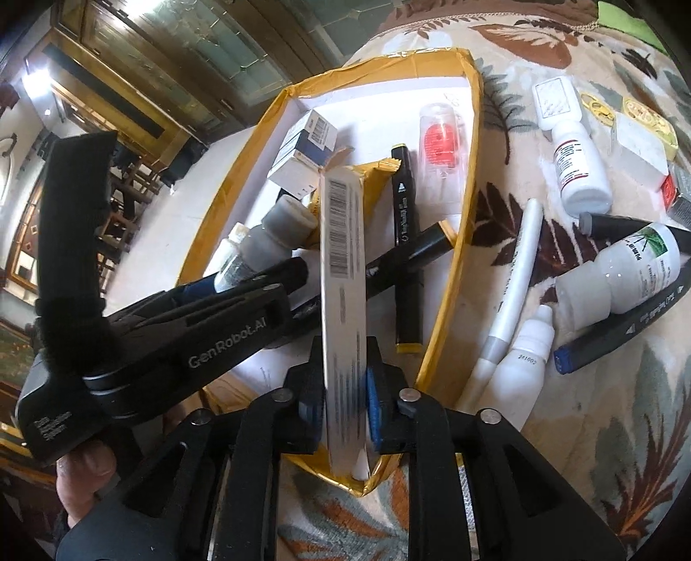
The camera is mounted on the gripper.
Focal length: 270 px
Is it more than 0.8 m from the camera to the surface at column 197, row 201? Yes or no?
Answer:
yes
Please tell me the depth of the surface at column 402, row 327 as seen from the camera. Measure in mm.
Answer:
~133 mm
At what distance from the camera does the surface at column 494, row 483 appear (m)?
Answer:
~0.043 m
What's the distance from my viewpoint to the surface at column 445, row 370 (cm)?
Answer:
~13.0 cm
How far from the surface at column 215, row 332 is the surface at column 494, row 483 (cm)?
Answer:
~9.5 cm
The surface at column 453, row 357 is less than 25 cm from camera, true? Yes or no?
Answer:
yes
